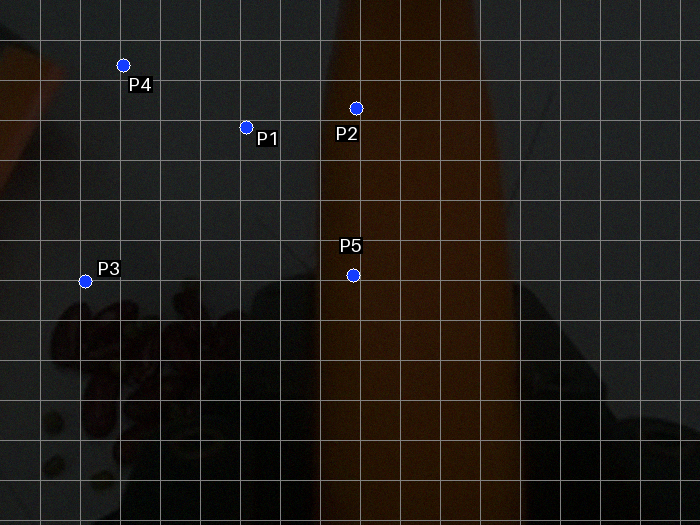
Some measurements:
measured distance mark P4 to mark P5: 17.6 cm
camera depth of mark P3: 18.8 cm
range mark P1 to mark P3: 6.9 cm
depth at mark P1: 22.0 cm
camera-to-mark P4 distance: 22.8 cm
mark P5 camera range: 8.3 cm
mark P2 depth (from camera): 9.3 cm
